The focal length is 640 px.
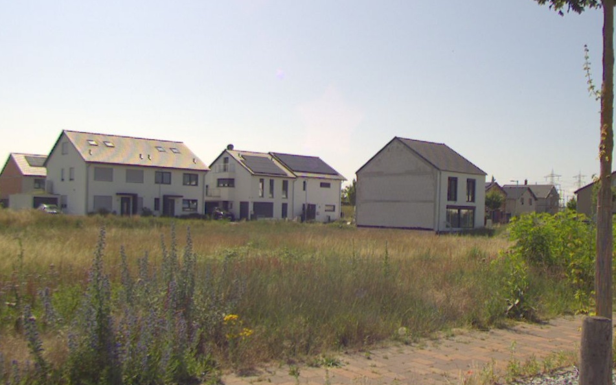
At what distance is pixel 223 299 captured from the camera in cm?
682

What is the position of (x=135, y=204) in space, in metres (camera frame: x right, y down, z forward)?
(-18.29, 1.23, 69.33)

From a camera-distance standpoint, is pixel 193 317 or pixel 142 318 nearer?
pixel 142 318

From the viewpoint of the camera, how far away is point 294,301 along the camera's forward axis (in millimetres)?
6997

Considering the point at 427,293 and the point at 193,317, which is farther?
the point at 427,293

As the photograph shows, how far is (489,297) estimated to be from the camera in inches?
327

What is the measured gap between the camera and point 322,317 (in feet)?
22.5

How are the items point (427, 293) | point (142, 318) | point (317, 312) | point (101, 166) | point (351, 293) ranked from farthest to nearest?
point (101, 166), point (427, 293), point (351, 293), point (317, 312), point (142, 318)

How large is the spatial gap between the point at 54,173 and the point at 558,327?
73650mm

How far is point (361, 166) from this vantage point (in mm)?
72634

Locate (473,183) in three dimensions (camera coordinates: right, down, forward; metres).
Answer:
(17.71, -0.89, 68.13)

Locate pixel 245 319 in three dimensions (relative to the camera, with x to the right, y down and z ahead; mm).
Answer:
(-643, 1263, 6660)

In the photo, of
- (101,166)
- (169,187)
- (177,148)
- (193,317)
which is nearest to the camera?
(193,317)

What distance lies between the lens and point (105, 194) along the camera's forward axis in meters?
68.2

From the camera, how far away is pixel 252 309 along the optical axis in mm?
6666

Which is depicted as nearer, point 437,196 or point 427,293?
point 427,293

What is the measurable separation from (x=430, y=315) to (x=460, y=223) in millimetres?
60509

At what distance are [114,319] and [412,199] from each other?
204 ft

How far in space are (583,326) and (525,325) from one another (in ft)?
2.70

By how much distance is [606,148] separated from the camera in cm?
464

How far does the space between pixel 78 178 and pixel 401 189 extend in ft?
111

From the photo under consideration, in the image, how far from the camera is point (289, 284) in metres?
7.45

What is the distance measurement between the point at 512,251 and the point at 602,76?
6.37 meters
